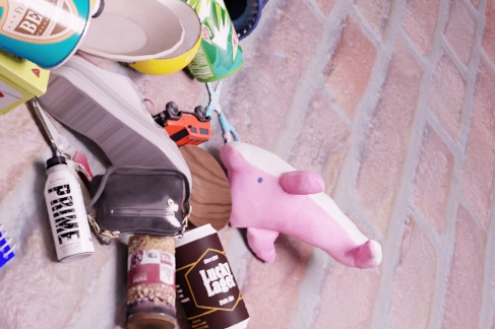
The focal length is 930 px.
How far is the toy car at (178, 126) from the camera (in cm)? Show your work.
Edges: (153, 119), (210, 119)
Actual span across the view ~ 7.6 cm
Span in pixels = 210 - 153 = 57 px
Depth = focal length * actual span / span in pixels = 930 * 7.6 / 57 = 124.0 cm
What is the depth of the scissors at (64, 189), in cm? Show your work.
Edges: (35, 99), (69, 257)
Actual span across the view ~ 19.2 cm
Span in pixels = sqrt((69 - 35)**2 + (257 - 99)**2) = 162 px
Depth = focal length * actual span / span in pixels = 930 * 19.2 / 162 = 110.2 cm
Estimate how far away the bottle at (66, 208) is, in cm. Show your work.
Edges: (55, 155), (76, 257)
Actual span across the view ~ 11.6 cm
Span in pixels = sqrt((76 - 55)**2 + (257 - 155)**2) = 104 px
Depth = focal length * actual span / span in pixels = 930 * 11.6 / 104 = 103.7 cm
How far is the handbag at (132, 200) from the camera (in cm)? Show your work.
Edges: (88, 206), (189, 206)
Actual span across the view ~ 11.6 cm
Span in pixels = 189 - 88 = 101 px
Depth = focal length * actual span / span in pixels = 930 * 11.6 / 101 = 106.8 cm
